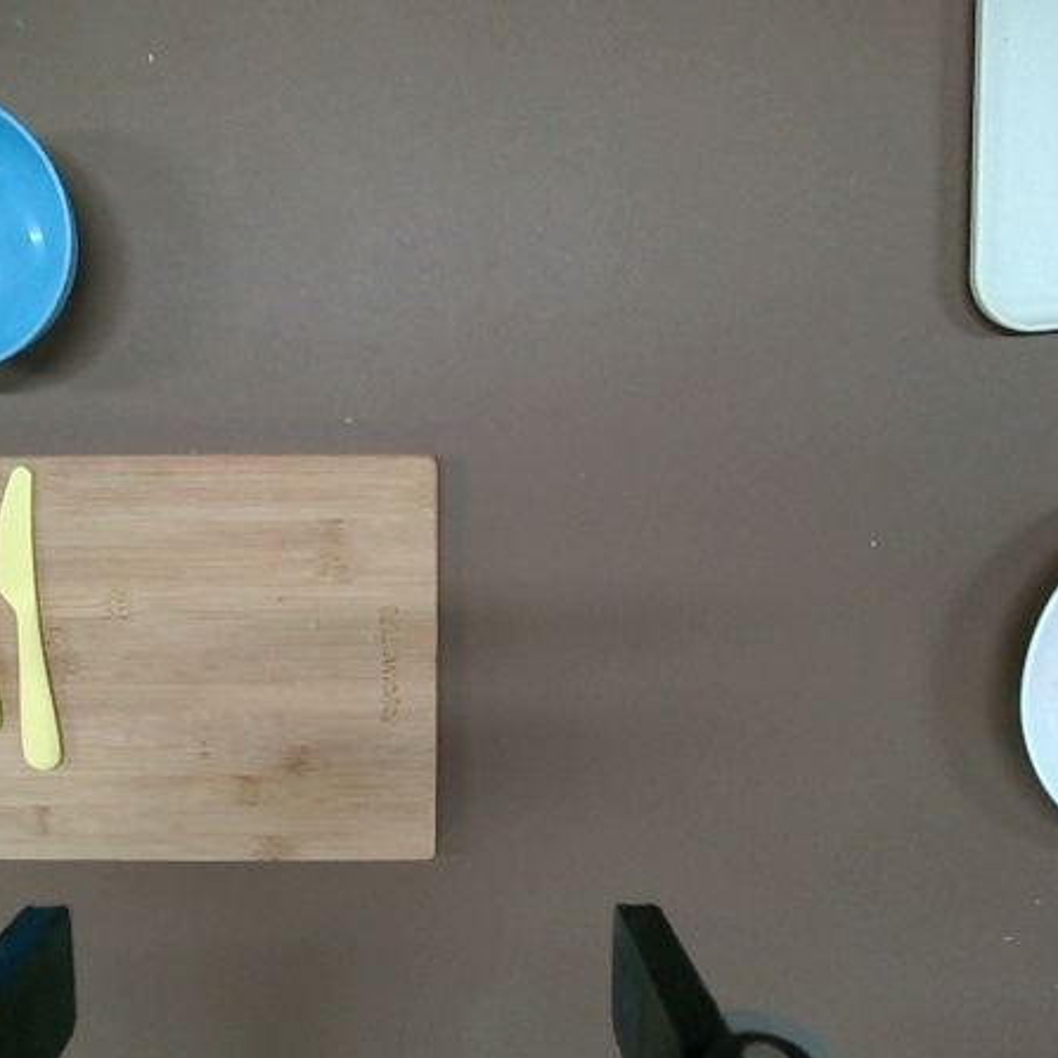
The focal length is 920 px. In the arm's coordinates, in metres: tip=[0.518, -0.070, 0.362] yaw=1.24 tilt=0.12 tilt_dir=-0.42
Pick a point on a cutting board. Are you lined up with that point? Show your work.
Cutting board: pixel (240, 604)
Going straight down, the gripper lands at: (391, 554)
Error right in the picture ≈ -0.086 m
Error up in the picture ≈ -0.026 m
Picture right, in the arm's axes = (cos(yaw), sin(yaw)) = (cos(1.24), sin(1.24)) = (0.325, 0.946)
Picture up, in the arm's axes = (-sin(yaw), cos(yaw)) = (-0.946, 0.325)
Move = error right * picture right + error up * picture up = -0.086 * (0.325, 0.946) + (-0.026) * (-0.946, 0.325) = (-0.003, -0.090) m
New position = tip + move = (0.518, -0.070) + (-0.003, -0.090) = (0.515, -0.160) m
Distance to move = sqrt((-0.003)^2 + (-0.090)^2) = 0.090 m
Lined up (within 0.02 m)? 0.090 >= 0.02, so no
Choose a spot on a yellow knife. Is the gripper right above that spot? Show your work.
Yellow knife: pixel (13, 531)
Going straight down, the gripper lands at: (391, 554)
Error right in the picture ≈ -0.210 m
Error up in the picture ≈ 0.018 m
Picture right, in the arm's axes = (cos(yaw), sin(yaw)) = (cos(1.24), sin(1.24)) = (0.325, 0.946)
Picture up, in the arm's axes = (-sin(yaw), cos(yaw)) = (-0.946, 0.325)
Move = error right * picture right + error up * picture up = -0.210 * (0.325, 0.946) + 0.018 * (-0.946, 0.325) = (-0.085, -0.193) m
New position = tip + move = (0.518, -0.070) + (-0.085, -0.193) = (0.433, -0.263) m
Distance to move = sqrt((-0.085)^2 + (-0.193)^2) = 0.211 m
Lined up (within 0.02 m)? 0.211 >= 0.02, so no
